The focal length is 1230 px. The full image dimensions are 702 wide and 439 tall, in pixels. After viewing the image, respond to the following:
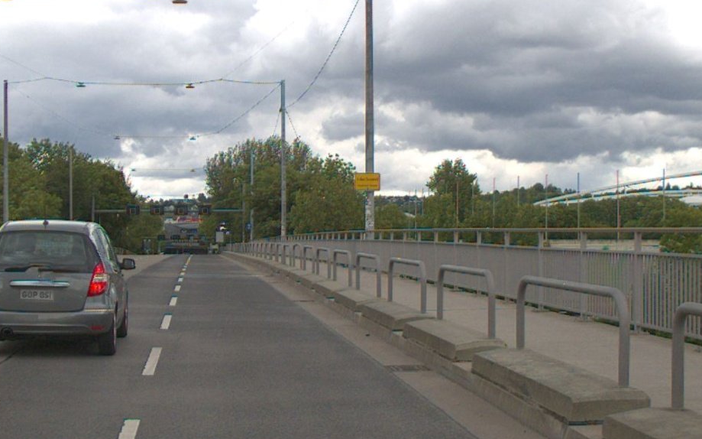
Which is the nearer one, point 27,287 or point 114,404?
point 114,404

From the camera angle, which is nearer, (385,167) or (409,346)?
(409,346)

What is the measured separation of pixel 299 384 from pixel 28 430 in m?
3.78

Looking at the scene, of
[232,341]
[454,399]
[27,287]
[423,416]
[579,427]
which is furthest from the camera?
[232,341]

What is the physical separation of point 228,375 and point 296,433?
12.2 ft

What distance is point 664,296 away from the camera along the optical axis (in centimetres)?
1557

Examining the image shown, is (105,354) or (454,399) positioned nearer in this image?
(454,399)

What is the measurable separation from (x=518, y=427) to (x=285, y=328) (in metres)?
10.00

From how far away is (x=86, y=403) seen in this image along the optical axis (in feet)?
35.9

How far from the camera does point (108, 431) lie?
9.46 m

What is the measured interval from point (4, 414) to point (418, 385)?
446 cm

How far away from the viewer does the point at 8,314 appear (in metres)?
13.5

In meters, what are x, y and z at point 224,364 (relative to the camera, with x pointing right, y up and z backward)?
(-1.49, -1.63, -14.42)

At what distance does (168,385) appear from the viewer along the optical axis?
40.3 feet

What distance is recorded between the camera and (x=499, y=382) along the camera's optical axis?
11489 millimetres

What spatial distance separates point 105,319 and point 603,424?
6525 millimetres

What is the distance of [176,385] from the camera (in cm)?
1235

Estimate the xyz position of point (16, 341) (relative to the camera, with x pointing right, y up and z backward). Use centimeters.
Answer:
(-371, -129, -1346)

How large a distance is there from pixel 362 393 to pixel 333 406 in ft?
3.34

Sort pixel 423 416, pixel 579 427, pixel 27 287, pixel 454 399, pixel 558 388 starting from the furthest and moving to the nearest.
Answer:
pixel 27 287 → pixel 454 399 → pixel 423 416 → pixel 558 388 → pixel 579 427

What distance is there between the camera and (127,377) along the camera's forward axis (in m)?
13.0

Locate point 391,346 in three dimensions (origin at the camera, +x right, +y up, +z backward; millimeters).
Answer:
(551, -1670, -17054)

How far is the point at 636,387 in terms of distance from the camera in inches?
445
